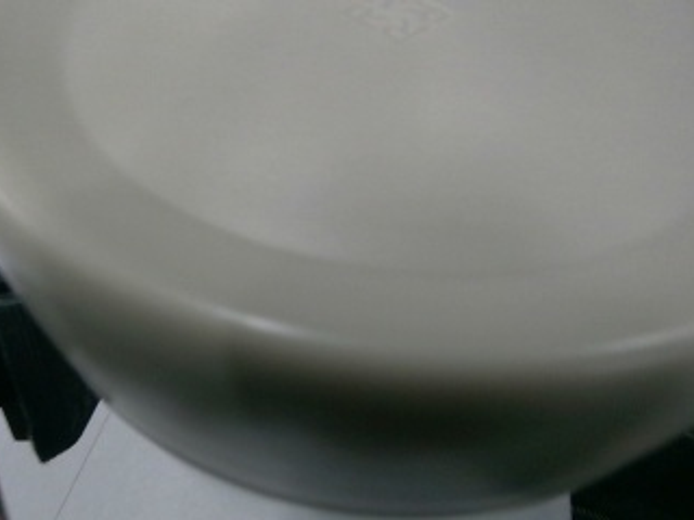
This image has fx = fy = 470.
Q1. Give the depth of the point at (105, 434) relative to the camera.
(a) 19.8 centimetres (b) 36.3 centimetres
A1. a

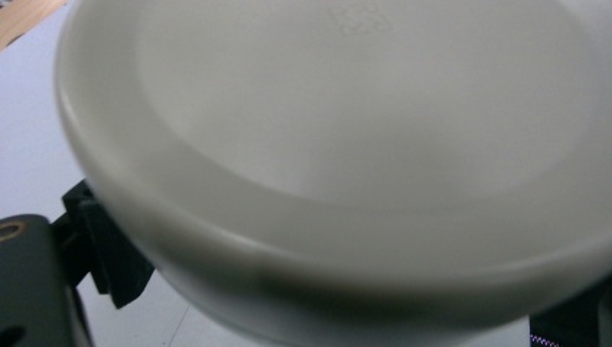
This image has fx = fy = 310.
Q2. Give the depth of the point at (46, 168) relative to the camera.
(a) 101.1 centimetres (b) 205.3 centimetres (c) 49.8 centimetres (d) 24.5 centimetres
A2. d

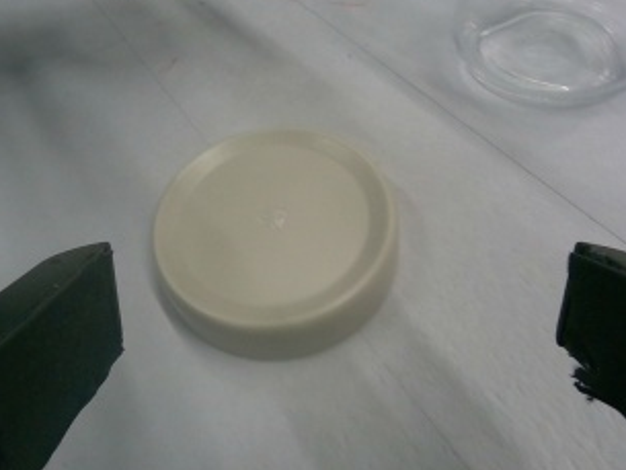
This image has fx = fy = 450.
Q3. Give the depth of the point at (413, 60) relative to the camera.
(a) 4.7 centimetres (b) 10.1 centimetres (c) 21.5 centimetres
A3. c

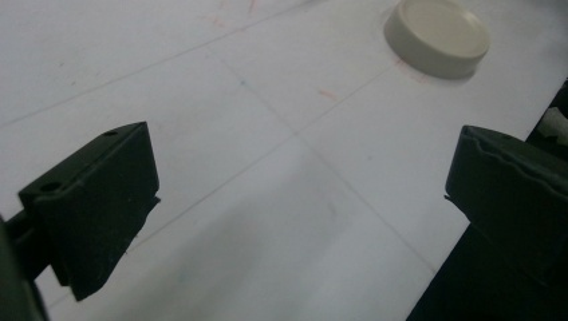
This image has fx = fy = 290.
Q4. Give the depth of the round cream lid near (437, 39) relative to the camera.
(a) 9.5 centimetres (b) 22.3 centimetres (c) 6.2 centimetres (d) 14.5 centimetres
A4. b

